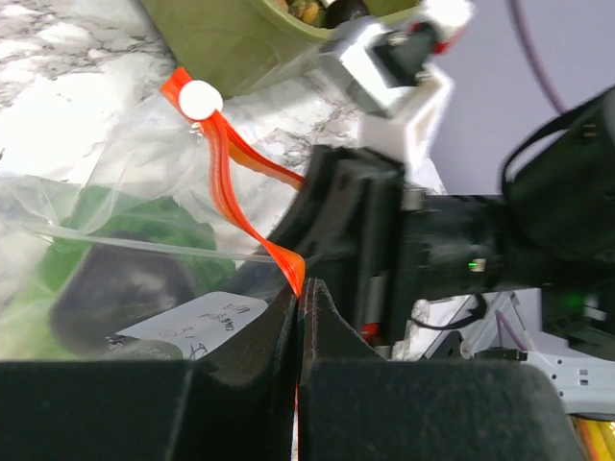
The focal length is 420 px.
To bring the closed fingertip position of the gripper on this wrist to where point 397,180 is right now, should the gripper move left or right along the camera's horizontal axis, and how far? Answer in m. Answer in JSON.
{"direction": "right", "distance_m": 0.039}

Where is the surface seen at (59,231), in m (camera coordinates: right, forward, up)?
(-0.203, 0.346, -0.001)

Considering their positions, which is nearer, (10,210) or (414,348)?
(10,210)

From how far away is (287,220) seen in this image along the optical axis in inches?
8.64

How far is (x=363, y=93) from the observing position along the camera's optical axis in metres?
0.18

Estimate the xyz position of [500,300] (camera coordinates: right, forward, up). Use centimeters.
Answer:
(36.3, 76.7, -13.1)

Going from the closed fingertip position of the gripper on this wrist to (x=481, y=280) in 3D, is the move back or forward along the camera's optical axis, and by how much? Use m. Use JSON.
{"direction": "forward", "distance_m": 0.062}

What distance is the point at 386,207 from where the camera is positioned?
0.17 meters

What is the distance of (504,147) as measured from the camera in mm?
691

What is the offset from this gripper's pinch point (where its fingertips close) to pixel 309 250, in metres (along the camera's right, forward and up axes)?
(0.003, 0.039, 0.011)

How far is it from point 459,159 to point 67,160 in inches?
24.45

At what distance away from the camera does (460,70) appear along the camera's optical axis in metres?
0.69

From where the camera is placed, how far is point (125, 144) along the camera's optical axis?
0.39m

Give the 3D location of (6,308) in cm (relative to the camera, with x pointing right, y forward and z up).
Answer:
(-22.5, 31.7, -5.9)

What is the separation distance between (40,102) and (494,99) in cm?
62.5

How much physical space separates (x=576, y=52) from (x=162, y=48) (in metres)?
0.55

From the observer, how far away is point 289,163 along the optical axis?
52.7cm

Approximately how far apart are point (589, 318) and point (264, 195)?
0.35 m

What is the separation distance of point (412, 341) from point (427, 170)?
0.998ft

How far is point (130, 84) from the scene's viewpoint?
16.61 inches

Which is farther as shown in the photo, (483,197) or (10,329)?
(10,329)

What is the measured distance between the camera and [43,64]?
0.38 metres

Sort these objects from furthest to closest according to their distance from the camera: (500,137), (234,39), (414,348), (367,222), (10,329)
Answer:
(500,137) > (414,348) > (234,39) > (10,329) > (367,222)

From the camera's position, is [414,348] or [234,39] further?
[414,348]

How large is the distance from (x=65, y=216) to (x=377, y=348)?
0.29 meters

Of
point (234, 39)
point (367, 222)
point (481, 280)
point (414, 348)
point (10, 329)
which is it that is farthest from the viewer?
point (414, 348)

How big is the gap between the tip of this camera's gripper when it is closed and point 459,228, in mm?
96
